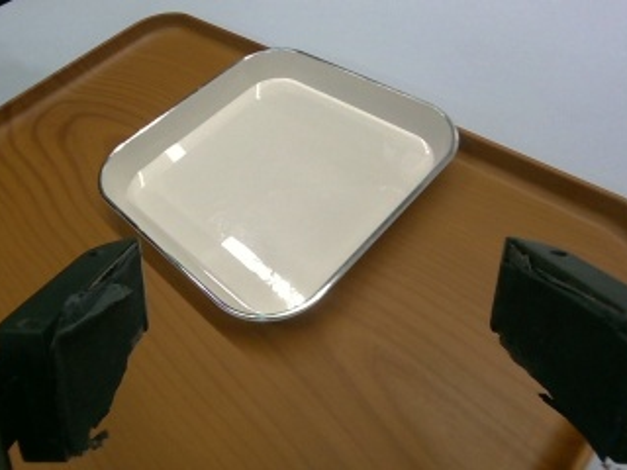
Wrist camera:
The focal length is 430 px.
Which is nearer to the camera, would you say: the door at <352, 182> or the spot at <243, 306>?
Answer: I can't tell, because I don't see any door.
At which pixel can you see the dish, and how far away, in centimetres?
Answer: <281, 185>, 23.1 cm
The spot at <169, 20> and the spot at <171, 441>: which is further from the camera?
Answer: Seen from the camera, of the spot at <169, 20> and the spot at <171, 441> the further one is the spot at <169, 20>.
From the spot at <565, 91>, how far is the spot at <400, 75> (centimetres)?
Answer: The distance from the spot at <565, 91> to the spot at <400, 75> is 9.4 cm.
